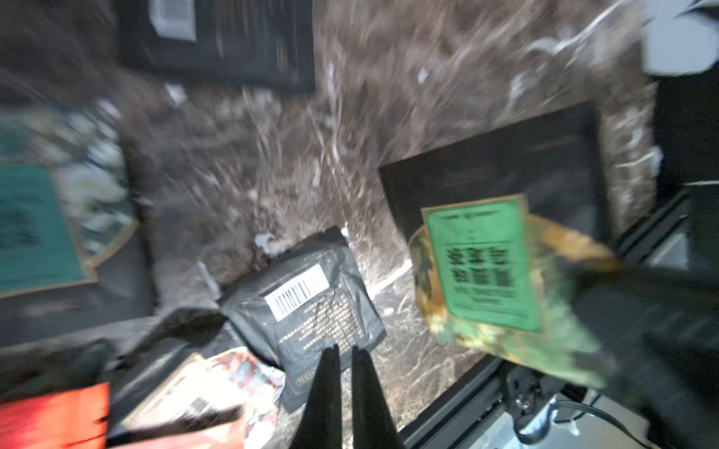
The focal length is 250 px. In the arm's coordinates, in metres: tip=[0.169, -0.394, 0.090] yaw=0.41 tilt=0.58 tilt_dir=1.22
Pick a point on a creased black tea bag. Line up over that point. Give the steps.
Creased black tea bag: at (308, 307)
Where the gripper would land: (308, 297)
Error right in the picture ≈ -0.001 m
Error up in the picture ≈ -0.006 m
Picture right, in the arm's axes = (cos(yaw), sin(yaw)) = (cos(0.41), sin(0.41)) = (0.917, 0.399)
Picture up, in the arm's axes = (-sin(yaw), cos(yaw)) = (-0.399, 0.917)
Move = error right · picture right + error up · picture up = -0.001 · (0.917, 0.399) + (-0.006) · (-0.399, 0.917) = (0.001, -0.006) m
Target = tip + move = (0.169, -0.394) + (0.001, -0.006) = (0.170, -0.400) m
Distance to move = √(0.001² + (-0.006)²) = 0.006 m
Lined up to begin with (within 0.02 m)? 0.006 < 0.02, so yes
